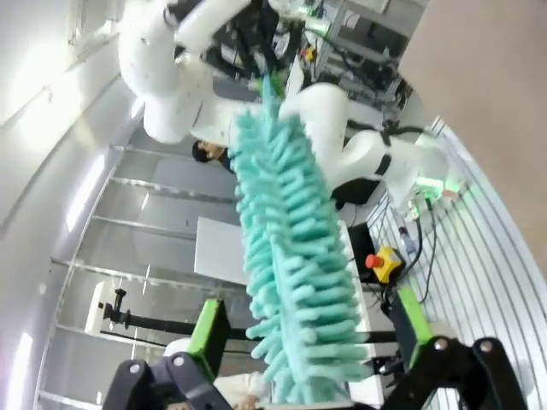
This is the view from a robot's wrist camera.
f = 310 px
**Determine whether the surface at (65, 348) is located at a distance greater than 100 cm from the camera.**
yep

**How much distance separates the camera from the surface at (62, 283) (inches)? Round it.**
105 in

